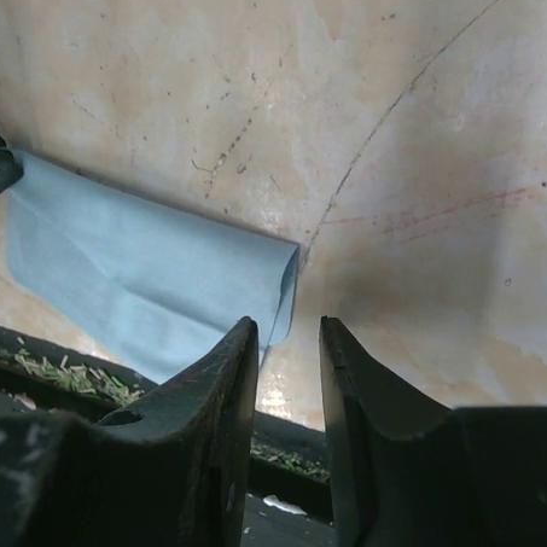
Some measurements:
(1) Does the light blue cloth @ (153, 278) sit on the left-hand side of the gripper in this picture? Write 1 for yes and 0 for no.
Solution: 1
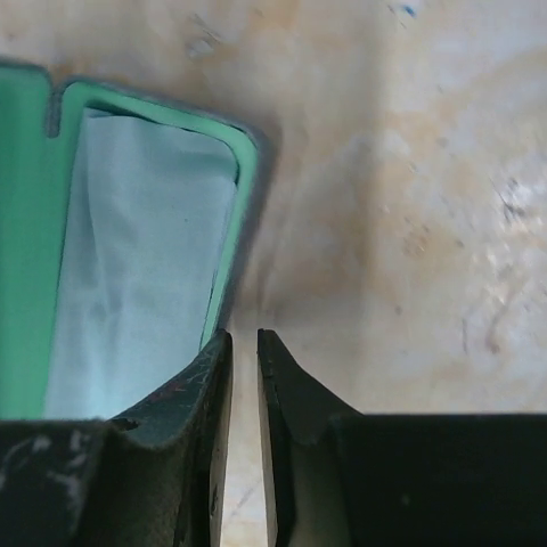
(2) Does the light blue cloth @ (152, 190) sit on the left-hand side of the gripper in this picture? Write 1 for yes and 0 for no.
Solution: 1
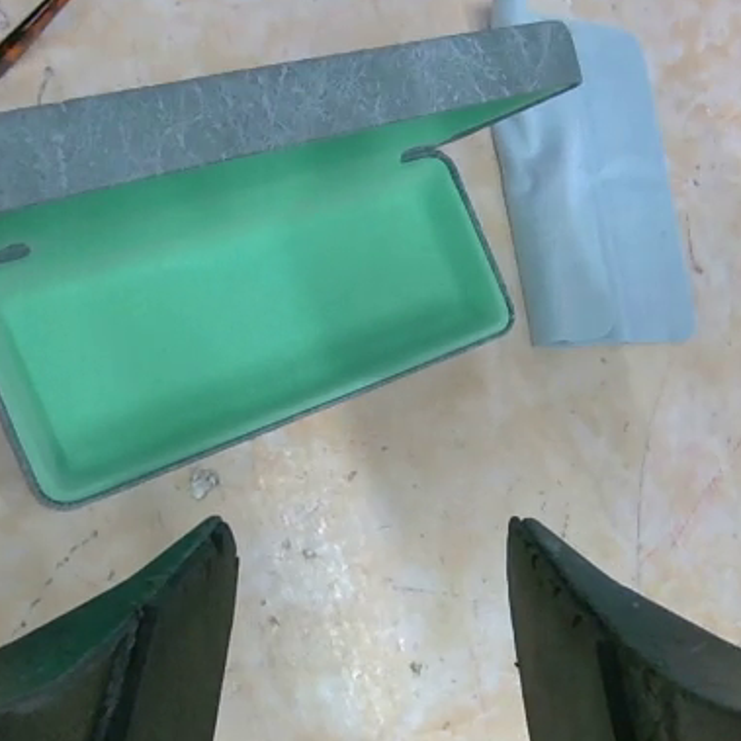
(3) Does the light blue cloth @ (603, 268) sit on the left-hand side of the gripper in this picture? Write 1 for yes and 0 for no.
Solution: 0
